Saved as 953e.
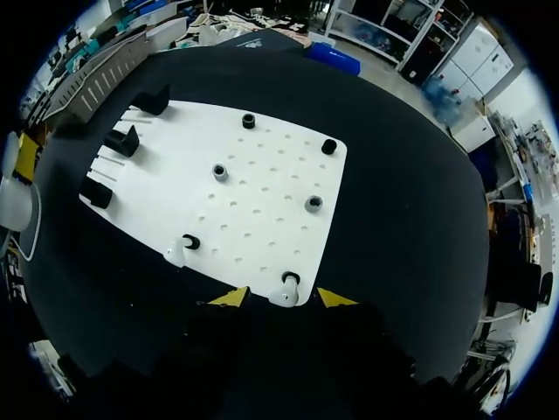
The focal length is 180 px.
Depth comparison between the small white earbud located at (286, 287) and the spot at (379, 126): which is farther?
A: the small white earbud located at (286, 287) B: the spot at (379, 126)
B
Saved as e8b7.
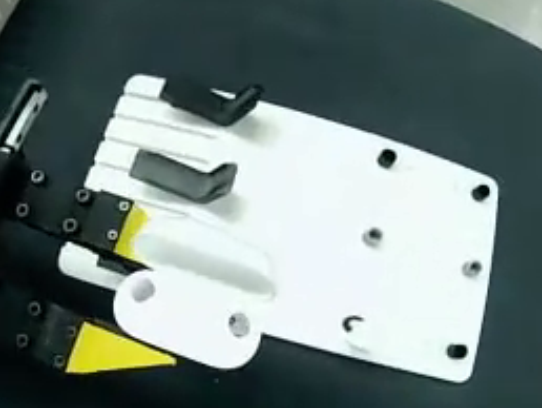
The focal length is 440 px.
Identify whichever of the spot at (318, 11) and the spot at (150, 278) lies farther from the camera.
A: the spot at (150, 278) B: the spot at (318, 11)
B
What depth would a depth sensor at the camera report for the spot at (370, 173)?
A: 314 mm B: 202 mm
A
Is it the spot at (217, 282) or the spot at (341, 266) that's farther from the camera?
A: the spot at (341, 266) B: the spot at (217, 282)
A
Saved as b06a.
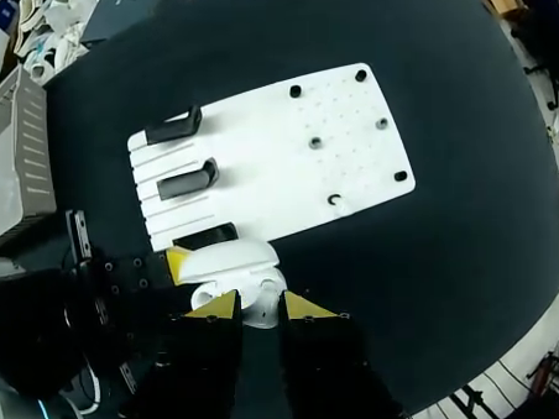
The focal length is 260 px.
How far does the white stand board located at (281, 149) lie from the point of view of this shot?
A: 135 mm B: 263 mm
B
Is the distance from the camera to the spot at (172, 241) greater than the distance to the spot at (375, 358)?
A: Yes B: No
B
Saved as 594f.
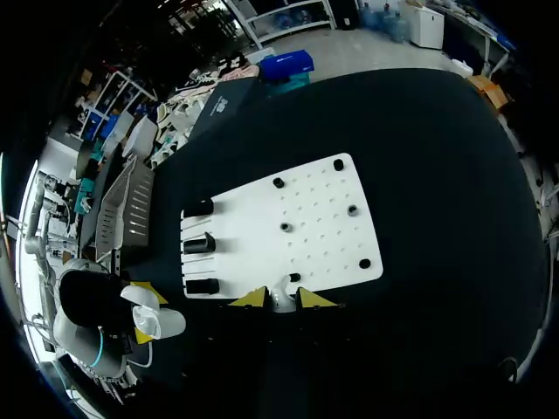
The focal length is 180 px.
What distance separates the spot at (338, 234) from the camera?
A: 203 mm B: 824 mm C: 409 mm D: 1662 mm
A
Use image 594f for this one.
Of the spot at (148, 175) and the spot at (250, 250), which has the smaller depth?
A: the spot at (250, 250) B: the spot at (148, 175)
A
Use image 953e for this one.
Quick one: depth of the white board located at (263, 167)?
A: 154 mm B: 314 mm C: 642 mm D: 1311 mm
A
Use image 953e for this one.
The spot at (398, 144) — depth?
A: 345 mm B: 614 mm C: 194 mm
C
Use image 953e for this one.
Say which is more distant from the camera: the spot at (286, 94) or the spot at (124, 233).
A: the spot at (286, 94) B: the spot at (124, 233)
A
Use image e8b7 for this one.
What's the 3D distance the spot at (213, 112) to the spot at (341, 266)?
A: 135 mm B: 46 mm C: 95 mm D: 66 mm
A
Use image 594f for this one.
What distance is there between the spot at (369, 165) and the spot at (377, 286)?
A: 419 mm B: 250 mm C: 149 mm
C
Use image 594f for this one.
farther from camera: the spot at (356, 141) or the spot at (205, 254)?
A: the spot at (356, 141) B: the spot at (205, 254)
B
